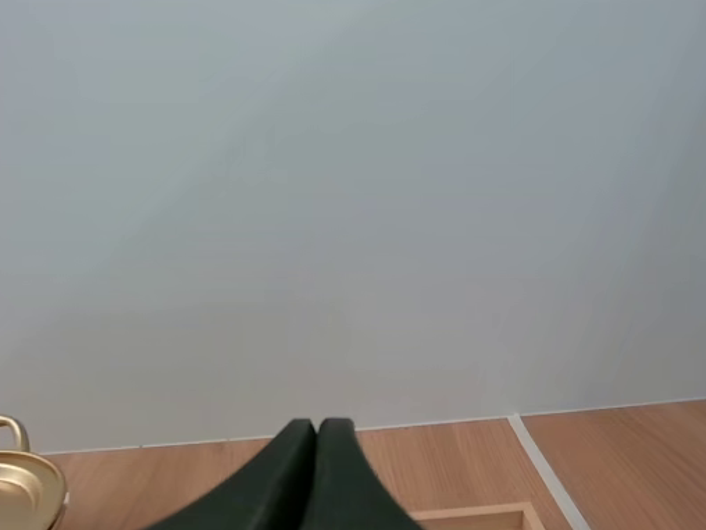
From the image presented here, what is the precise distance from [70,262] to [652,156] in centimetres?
48.0

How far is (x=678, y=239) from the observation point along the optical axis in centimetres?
44.8

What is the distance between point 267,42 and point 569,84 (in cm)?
22.8

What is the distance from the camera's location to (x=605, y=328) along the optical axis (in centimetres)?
47.5

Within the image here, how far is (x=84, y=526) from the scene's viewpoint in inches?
15.26

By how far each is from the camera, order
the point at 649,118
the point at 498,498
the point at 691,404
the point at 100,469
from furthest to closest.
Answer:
the point at 691,404, the point at 100,469, the point at 649,118, the point at 498,498

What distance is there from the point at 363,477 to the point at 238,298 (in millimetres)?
387

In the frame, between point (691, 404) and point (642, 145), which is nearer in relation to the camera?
point (642, 145)

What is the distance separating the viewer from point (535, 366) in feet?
1.590

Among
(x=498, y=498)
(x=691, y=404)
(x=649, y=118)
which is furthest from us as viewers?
(x=691, y=404)

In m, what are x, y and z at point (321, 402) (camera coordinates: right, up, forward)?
(-0.028, -0.126, 0.490)

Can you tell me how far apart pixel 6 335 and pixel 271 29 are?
335 millimetres

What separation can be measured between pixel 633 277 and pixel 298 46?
13.25 inches

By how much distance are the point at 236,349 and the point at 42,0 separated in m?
0.292

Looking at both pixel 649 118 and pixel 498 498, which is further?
pixel 649 118

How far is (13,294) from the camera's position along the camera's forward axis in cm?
45.5

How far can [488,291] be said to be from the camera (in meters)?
0.463

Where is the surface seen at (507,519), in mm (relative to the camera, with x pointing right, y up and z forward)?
(101, -167, 337)

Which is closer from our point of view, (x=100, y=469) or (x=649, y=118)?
(x=649, y=118)

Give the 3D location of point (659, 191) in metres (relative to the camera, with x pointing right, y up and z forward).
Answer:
(0.254, 0.061, 0.435)

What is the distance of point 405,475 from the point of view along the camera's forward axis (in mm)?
423

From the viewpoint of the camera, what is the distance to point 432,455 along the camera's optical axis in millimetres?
446

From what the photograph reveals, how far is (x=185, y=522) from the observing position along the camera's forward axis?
0.066m
